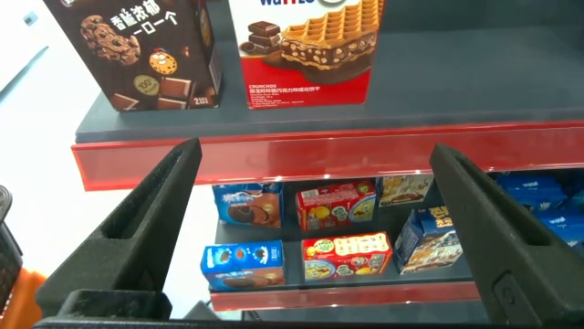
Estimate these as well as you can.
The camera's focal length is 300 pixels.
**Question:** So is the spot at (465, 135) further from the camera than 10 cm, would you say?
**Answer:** yep

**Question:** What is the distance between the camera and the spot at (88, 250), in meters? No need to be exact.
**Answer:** 0.07

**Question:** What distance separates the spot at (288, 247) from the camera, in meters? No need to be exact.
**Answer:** 0.54

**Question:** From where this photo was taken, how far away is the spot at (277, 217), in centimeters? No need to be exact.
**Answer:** 56

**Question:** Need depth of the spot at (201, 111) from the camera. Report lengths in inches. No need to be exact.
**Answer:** 9

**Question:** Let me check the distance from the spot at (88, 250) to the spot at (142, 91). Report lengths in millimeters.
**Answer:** 165

